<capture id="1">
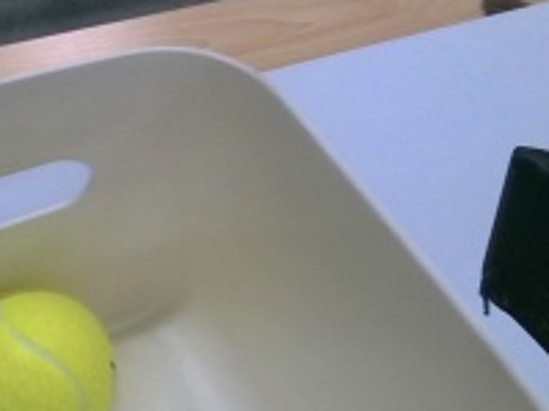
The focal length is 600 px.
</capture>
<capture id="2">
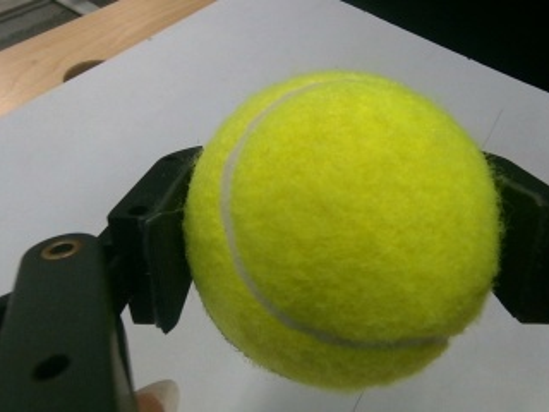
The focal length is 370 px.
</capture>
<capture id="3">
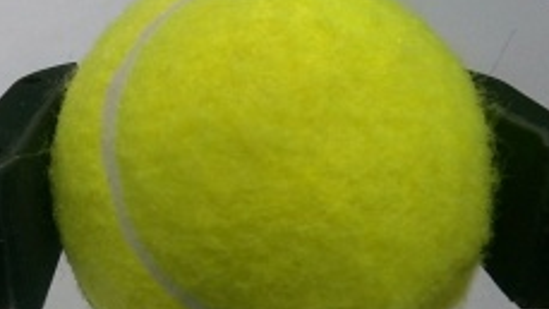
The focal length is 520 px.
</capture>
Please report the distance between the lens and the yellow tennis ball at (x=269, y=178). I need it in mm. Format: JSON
{"estimate_mm": 49}
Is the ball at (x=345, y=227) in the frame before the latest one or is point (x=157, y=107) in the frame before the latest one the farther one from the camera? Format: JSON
{"estimate": "point (x=157, y=107) in the frame before the latest one"}
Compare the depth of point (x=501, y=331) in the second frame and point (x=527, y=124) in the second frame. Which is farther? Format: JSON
{"estimate": "point (x=527, y=124) in the second frame"}
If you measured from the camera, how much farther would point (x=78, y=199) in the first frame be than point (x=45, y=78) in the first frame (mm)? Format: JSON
{"estimate_mm": 44}
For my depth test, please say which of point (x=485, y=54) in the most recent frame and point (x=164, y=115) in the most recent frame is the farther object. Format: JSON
{"estimate": "point (x=485, y=54) in the most recent frame"}
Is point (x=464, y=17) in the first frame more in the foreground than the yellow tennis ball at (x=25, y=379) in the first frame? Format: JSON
{"estimate": false}
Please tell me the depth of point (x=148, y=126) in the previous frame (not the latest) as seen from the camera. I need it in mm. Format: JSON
{"estimate_mm": 285}
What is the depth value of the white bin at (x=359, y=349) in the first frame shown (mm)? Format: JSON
{"estimate_mm": 182}
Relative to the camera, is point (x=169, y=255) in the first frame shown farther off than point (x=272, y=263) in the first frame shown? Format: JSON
{"estimate": true}
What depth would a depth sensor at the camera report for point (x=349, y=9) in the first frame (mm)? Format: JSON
{"estimate_mm": 497}
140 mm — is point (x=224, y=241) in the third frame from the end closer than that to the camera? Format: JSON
{"estimate": false}
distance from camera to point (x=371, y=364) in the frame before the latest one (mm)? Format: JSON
{"estimate_mm": 55}
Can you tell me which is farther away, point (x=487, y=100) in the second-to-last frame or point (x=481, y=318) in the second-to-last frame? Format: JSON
{"estimate": "point (x=487, y=100) in the second-to-last frame"}
